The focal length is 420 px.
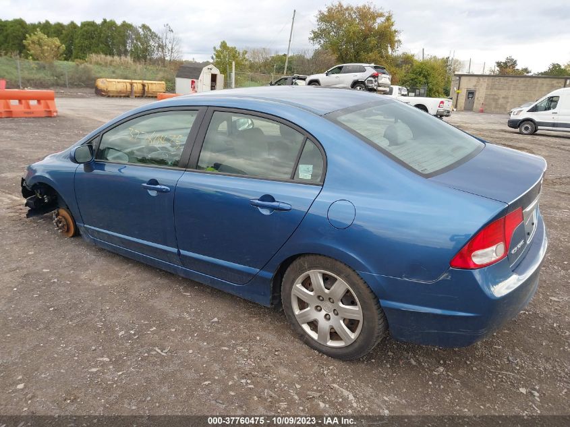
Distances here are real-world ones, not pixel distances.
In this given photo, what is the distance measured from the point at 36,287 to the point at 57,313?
0.51 metres

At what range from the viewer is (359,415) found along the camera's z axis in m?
2.19

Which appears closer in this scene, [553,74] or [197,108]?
[197,108]

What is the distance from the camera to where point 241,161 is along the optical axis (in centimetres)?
289

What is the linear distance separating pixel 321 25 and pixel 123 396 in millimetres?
51718

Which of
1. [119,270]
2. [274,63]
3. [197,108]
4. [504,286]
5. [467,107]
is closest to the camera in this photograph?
[504,286]

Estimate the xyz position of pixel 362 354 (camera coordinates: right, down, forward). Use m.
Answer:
(0.46, 0.84, 2.50)

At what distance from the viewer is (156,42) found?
59125 mm

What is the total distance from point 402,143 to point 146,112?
6.77ft

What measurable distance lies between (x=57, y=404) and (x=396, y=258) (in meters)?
1.95

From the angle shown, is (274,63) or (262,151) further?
(274,63)

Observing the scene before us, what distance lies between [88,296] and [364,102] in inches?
103

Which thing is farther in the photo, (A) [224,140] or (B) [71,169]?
(B) [71,169]

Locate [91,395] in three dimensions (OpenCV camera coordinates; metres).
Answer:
(-1.06, 1.00, 2.29)

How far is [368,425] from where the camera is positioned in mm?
2129

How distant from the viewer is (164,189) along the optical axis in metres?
3.12

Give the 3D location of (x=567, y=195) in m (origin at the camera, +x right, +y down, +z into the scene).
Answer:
(4.62, -0.29, 6.86)

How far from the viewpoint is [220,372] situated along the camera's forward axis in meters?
2.49

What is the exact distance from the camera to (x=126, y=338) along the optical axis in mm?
2803

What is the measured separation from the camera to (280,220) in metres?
2.55

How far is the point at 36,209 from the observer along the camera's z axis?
4.55 metres

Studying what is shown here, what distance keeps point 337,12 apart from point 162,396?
51592mm

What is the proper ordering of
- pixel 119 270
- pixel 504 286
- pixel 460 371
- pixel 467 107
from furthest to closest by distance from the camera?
pixel 467 107, pixel 119 270, pixel 460 371, pixel 504 286
